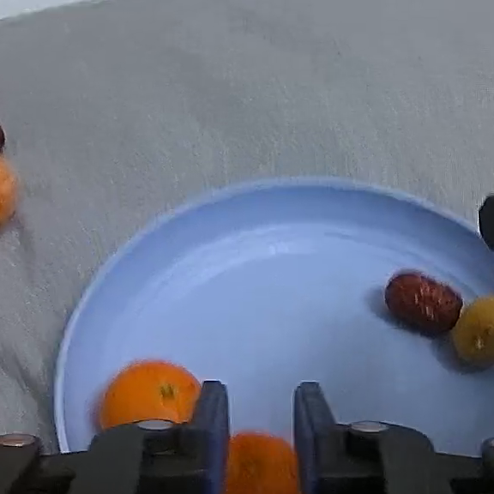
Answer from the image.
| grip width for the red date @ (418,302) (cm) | 2.2 |
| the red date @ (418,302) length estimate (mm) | 33 |
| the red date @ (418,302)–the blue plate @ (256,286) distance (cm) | 6.9 |
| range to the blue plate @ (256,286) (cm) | 27.4 |
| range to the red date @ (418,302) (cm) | 26.0 |
